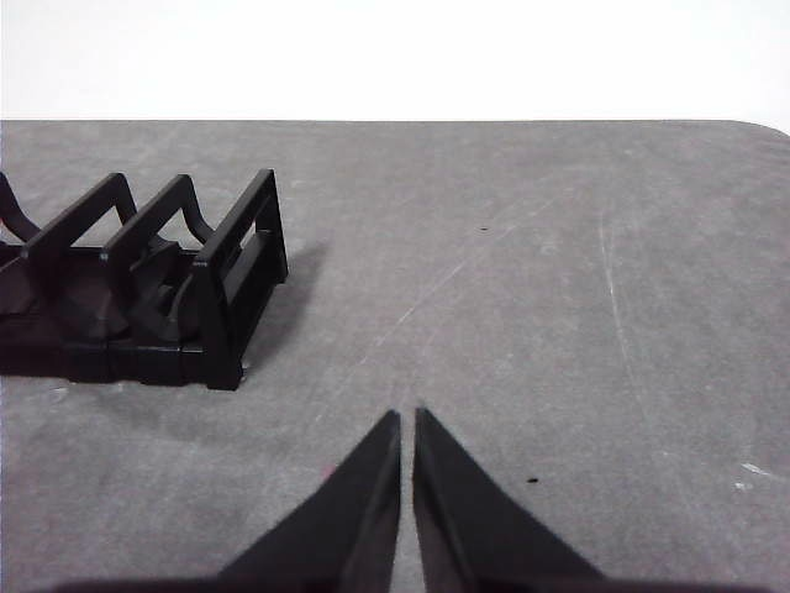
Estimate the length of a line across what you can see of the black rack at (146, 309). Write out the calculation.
Actual span ≈ 9.4 cm
Edge pixels: (143, 206), (143, 382)
Span in the image = 382 - 206 = 176 px
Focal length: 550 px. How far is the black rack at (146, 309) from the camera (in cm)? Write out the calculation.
Distance = focal length × actual span / span in the image = 550 × 9.4 / 176 = 29.4 cm
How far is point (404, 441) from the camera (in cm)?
26.6
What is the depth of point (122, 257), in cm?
27.7
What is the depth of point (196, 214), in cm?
35.5
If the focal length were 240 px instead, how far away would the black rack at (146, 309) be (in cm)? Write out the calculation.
Distance = focal length × actual span / span in the image = 240 × 9.4 / 176 = 12.8 cm
